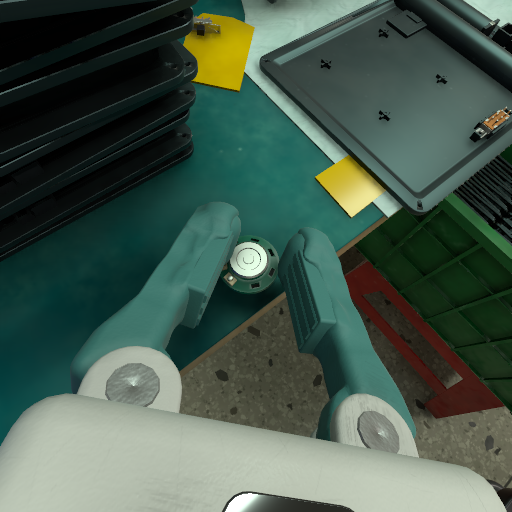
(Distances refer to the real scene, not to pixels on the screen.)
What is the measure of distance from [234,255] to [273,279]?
17 mm

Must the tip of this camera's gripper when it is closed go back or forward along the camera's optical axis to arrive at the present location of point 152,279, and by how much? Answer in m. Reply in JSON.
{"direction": "back", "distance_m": 0.039}

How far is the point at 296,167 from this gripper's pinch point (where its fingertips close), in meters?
0.057

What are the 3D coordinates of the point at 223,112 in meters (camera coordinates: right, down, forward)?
(-0.017, -0.073, 0.172)

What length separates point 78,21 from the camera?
82 millimetres

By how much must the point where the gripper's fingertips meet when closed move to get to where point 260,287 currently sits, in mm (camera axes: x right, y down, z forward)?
(0, 17, -2)

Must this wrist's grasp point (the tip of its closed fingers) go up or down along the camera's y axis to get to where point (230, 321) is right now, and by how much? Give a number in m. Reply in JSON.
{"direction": "down", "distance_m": 0.031}

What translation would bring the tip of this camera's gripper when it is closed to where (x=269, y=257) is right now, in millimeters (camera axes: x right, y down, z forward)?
(3, 6, 2)

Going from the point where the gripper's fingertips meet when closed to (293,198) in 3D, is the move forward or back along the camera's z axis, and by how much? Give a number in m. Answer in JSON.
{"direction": "forward", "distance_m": 0.032}

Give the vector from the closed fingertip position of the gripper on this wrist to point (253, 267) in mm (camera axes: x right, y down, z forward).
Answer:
(-2, 9, -2)

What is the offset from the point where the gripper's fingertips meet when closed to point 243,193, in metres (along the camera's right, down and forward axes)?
(-0.007, -0.023, 0.031)

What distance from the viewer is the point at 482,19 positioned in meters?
0.196

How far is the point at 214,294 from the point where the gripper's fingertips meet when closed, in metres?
0.030

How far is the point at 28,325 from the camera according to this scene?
4.92 inches

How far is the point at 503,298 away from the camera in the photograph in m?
0.437

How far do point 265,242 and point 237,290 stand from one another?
0.86 inches

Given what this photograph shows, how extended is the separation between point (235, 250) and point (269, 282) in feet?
0.056

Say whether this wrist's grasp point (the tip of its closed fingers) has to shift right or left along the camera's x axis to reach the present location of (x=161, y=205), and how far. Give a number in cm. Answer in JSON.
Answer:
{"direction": "left", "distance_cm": 4.3}

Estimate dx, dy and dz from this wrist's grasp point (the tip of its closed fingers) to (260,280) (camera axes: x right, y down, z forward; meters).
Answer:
(0.000, 0.014, -0.002)

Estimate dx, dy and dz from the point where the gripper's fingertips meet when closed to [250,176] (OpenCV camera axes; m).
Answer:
(-0.004, -0.032, 0.035)
